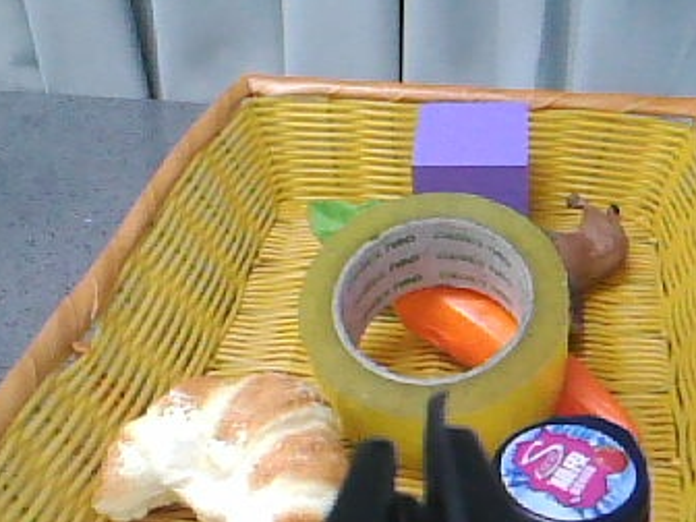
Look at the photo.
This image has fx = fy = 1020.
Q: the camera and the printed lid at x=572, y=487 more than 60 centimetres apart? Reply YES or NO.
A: NO.
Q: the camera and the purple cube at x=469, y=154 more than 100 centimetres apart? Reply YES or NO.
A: NO.
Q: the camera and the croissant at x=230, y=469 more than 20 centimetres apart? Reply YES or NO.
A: YES.
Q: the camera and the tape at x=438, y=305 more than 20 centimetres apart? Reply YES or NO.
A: YES.
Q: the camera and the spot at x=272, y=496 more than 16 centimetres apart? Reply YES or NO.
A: YES.
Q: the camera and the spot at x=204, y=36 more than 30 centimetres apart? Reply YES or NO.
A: YES.
